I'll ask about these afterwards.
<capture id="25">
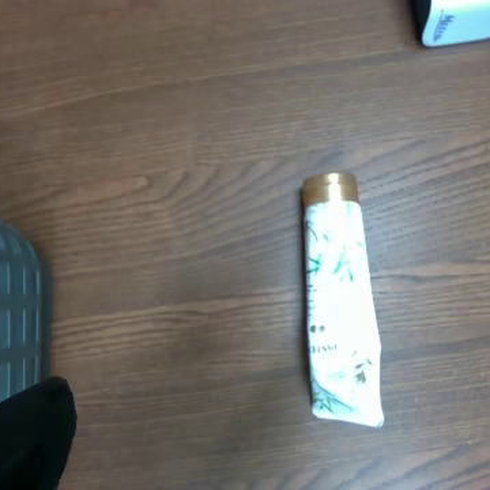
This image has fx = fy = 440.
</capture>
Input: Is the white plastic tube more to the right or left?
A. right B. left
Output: A
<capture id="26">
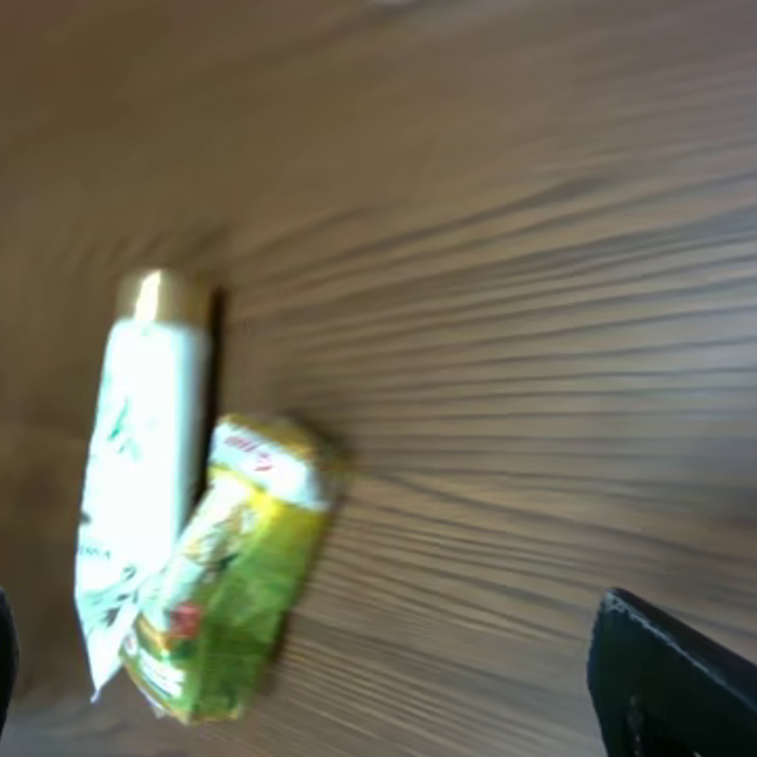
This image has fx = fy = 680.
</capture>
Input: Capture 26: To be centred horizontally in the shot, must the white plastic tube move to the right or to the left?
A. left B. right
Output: B
